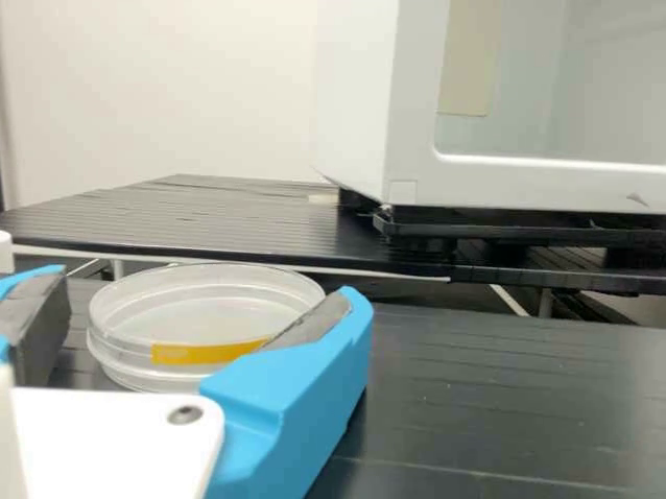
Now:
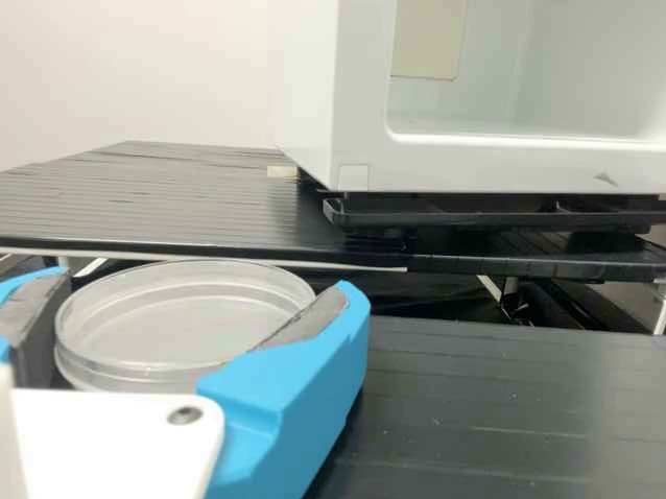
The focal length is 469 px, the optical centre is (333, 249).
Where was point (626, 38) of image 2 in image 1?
out of view
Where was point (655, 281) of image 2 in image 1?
out of view
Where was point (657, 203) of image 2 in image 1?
out of view
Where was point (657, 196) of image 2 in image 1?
out of view
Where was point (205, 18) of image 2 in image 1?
out of view
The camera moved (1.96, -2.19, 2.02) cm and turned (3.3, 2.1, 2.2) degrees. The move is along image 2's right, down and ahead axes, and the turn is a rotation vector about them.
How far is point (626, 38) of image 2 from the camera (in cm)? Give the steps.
In image 1: out of view, so can't triangulate
Depth ≈ 42.4 cm
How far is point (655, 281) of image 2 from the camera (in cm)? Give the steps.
In image 1: out of view, so can't triangulate
Depth ≈ 32.2 cm
